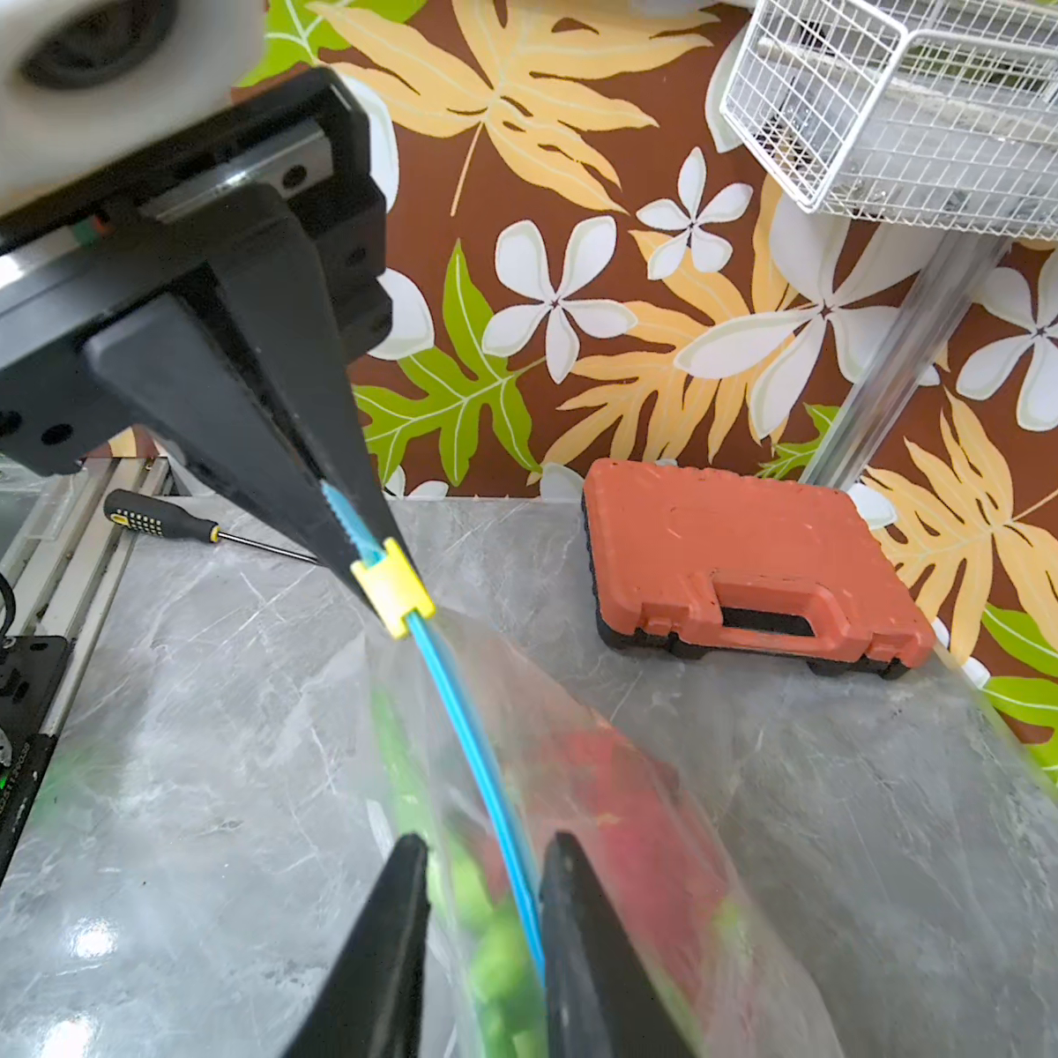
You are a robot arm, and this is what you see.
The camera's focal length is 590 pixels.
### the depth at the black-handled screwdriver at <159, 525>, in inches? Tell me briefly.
The distance from the camera to the black-handled screwdriver at <159, 525> is 19.8 in.

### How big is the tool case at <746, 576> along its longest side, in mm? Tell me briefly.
Along its longest axis, the tool case at <746, 576> measures 270 mm.

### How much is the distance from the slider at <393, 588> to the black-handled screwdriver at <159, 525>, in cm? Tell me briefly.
Between the slider at <393, 588> and the black-handled screwdriver at <159, 525>, the distance is 45.8 cm.

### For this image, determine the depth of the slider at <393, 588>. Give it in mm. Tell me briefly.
The slider at <393, 588> is at a depth of 124 mm.

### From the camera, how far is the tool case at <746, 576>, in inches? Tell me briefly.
The tool case at <746, 576> appears at a camera distance of 19.4 in.

